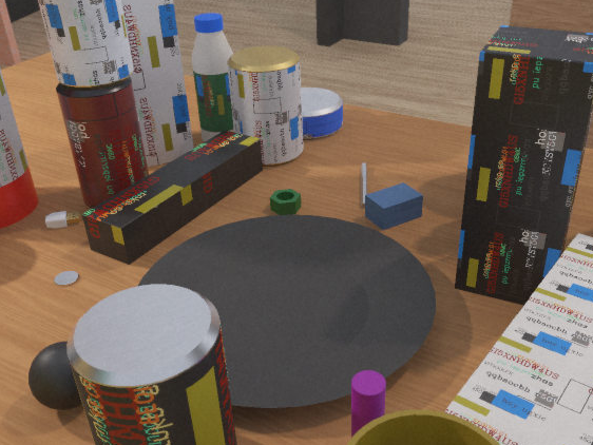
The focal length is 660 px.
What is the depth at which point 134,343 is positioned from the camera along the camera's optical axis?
1.029ft

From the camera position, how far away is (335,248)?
0.554m

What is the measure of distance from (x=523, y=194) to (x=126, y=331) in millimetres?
280

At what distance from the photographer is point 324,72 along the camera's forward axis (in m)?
2.867

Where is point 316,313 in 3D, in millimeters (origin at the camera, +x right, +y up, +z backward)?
(15, -68, -490)

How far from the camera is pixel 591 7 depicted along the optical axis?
144.6 cm

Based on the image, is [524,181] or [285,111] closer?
[524,181]

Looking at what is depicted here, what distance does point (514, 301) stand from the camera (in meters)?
0.495

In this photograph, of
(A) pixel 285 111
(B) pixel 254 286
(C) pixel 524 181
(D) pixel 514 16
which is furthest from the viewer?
(D) pixel 514 16

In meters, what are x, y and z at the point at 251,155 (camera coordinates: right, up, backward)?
(-0.046, 0.068, -0.674)

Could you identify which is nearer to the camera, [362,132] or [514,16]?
[362,132]

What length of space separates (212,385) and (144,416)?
35mm

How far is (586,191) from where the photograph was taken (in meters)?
0.635

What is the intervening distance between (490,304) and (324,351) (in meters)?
0.137

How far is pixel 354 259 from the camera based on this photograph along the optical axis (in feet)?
1.771

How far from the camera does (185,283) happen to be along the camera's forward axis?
0.520 meters

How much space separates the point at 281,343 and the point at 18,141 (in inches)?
13.12

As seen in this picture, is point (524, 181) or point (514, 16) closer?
point (524, 181)

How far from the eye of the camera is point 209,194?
24.85 inches

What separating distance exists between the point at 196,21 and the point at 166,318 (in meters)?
0.456

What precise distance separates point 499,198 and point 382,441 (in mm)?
229

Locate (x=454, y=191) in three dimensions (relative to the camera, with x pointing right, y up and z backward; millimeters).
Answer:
(155, 31, -646)

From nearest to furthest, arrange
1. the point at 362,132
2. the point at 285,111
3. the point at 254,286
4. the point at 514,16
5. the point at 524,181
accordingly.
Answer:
the point at 524,181
the point at 254,286
the point at 285,111
the point at 362,132
the point at 514,16
